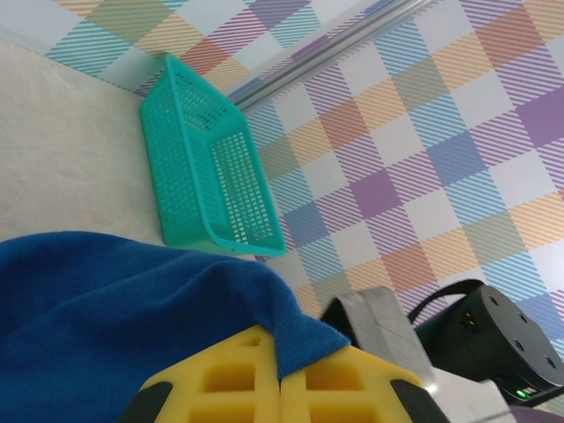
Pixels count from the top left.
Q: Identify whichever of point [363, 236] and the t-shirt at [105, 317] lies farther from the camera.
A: Point [363, 236]
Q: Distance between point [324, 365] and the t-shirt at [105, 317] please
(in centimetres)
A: 9.7 cm
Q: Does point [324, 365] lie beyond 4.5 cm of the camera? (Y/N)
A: Y
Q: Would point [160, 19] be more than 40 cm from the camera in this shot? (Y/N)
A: Y
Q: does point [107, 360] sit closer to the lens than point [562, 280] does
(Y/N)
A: Y
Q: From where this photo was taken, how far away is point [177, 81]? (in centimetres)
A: 62.3 cm
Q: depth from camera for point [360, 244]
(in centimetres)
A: 77.9 cm
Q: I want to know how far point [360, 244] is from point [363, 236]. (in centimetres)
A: 1.9 cm
